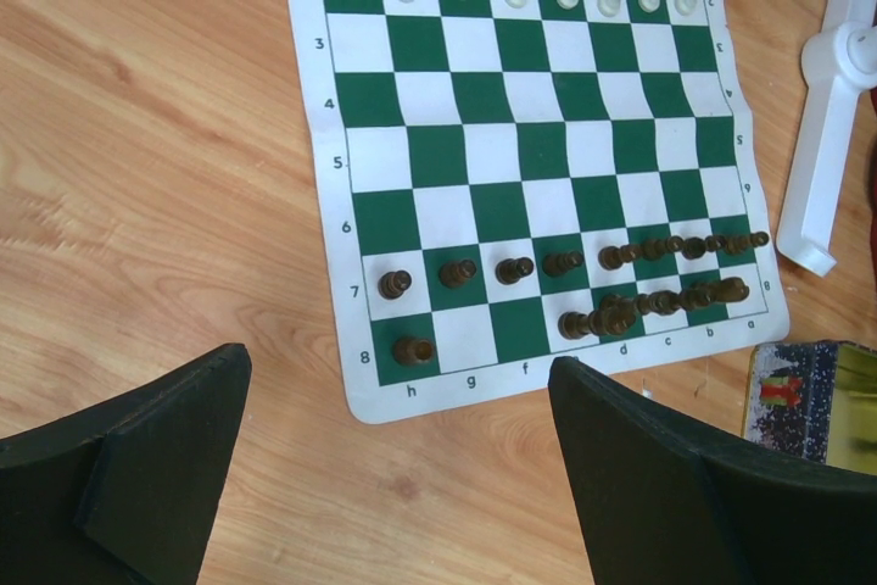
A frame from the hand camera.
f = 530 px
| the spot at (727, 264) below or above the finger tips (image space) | above |
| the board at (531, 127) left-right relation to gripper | right |
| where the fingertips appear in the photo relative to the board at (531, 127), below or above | below |
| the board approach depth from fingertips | 0.223 meters |
